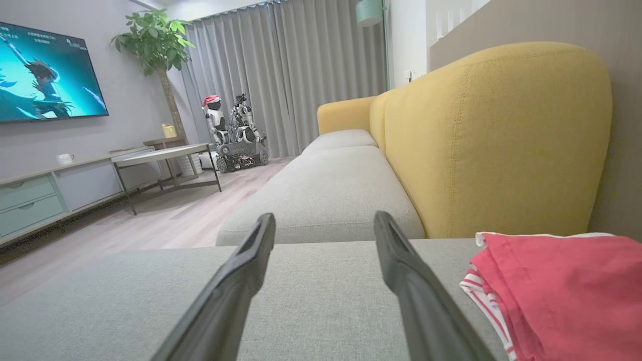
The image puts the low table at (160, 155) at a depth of 1.94 metres.
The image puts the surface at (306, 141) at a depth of 3.77 metres.
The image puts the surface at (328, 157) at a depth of 1.25 metres.
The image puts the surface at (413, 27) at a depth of 1.80 metres.
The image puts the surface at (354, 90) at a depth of 3.46 metres.
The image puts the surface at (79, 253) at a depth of 1.46 metres.
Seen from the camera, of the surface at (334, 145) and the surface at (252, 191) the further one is the surface at (252, 191).
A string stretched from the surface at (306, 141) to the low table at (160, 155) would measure 2.17 metres.
